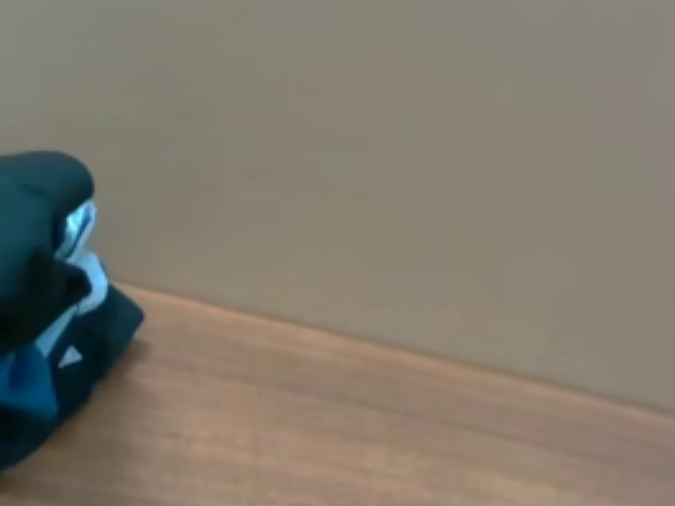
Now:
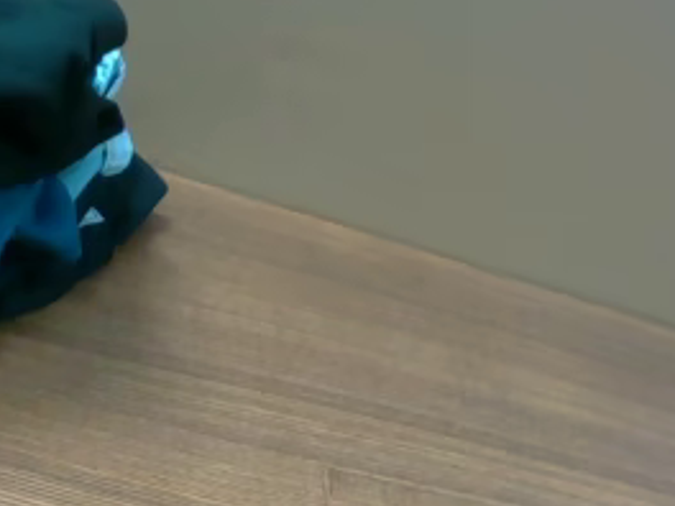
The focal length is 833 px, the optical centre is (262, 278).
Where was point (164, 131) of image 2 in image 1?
[140, 250]
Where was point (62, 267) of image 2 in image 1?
[39, 424]
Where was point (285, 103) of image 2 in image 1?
[256, 221]
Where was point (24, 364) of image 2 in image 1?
out of view
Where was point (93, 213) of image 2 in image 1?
[71, 352]
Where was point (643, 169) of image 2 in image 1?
[608, 264]
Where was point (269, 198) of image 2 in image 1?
[247, 308]
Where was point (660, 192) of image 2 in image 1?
[628, 284]
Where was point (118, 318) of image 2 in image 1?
[98, 461]
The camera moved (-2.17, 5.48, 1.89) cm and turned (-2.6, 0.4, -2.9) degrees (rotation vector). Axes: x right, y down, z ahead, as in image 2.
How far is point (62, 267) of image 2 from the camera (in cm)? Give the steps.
Same point in image 1: (39, 424)
Lens distortion: small
Corrected for the turn = (39, 424) rotated by (2.6, -0.4, 2.9) degrees = (28, 374)
Disparity in y = 374 - 267 = 107 px
Pixels from centre = 374 - 278 = 96 px
Depth = (focal length * move down - pixels from centre * move ahead) / disparity = (833 * 5.48 - 96 * 1.89) / 107 = (4564.84 - 181.44) / 107 = 4383.4 / 107 = 41.0 cm
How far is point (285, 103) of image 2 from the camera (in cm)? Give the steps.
Same point in image 1: (256, 221)
Lens distortion: small
Corrected for the turn = (256, 221) rotated by (2.6, -0.4, 2.9) degrees = (254, 183)
Disparity in y = 183 - 103 = 80 px
Pixels from centre = 183 - 278 = -95 px
Depth = (focal length * move down - pixels from centre * move ahead) / disparity = (833 * 5.48 - (-95) * 1.89) / 80 = (4564.84 - (-179.55)) / 80 = 4744.39 / 80 = 59.3 cm
